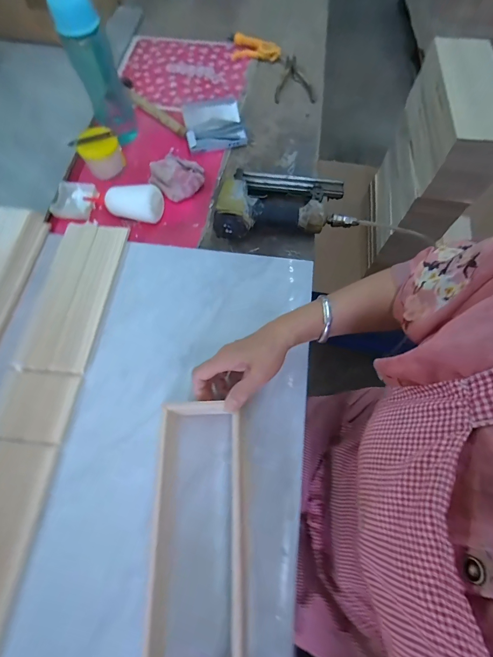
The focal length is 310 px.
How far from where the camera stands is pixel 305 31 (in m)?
0.85

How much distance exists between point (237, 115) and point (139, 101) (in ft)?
0.78

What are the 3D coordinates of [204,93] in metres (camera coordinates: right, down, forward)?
(-0.104, -0.586, 0.765)

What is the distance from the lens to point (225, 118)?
2.280 ft

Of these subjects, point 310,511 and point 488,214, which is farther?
point 488,214

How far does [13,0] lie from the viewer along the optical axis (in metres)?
0.71

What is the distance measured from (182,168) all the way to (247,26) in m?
0.68

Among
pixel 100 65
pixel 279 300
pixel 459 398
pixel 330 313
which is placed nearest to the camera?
pixel 459 398

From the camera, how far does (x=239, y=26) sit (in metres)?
0.93

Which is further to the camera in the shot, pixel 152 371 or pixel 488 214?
pixel 488 214

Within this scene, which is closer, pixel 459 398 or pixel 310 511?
pixel 459 398

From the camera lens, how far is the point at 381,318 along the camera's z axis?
0.38 m

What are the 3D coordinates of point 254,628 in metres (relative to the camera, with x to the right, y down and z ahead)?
(0.009, 0.348, 0.356)

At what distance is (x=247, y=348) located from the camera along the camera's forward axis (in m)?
0.39

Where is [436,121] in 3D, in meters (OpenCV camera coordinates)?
(0.340, -0.371, 0.550)

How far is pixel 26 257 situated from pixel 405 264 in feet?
1.86

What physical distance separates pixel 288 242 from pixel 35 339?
1.497ft

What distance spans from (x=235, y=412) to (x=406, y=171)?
0.62 meters

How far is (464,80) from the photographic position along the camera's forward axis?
516 millimetres

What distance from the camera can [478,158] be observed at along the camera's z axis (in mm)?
488

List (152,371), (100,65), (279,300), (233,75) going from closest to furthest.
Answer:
(152,371) → (279,300) → (100,65) → (233,75)

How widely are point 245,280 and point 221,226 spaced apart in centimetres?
10.4

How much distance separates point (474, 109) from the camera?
1.742 feet
